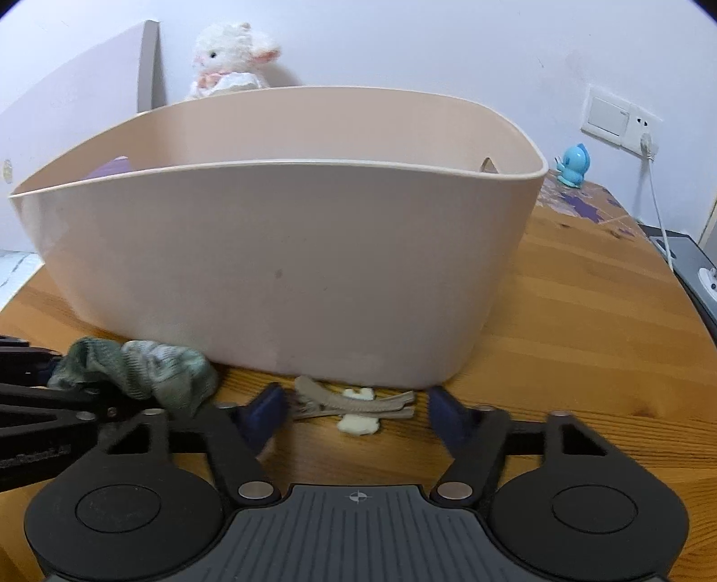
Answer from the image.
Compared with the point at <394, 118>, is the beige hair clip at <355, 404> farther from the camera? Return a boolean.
false

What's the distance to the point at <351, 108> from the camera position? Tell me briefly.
Looks like 25.3 cm.

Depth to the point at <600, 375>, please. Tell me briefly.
That's 17.7 cm.

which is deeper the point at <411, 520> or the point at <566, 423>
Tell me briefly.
The point at <566, 423>.

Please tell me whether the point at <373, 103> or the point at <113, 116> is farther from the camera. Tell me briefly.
The point at <113, 116> is further away.

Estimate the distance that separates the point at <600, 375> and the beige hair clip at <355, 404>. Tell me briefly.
My estimate is 16.4 cm.

